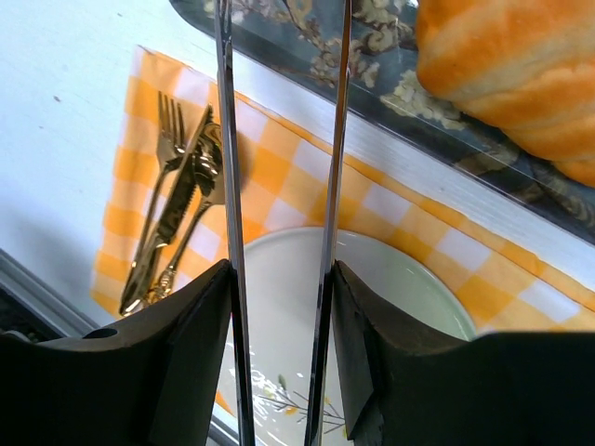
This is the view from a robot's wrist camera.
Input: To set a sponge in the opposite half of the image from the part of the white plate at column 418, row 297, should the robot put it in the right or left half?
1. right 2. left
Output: 2.
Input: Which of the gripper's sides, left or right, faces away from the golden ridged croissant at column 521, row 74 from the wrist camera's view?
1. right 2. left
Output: 2.
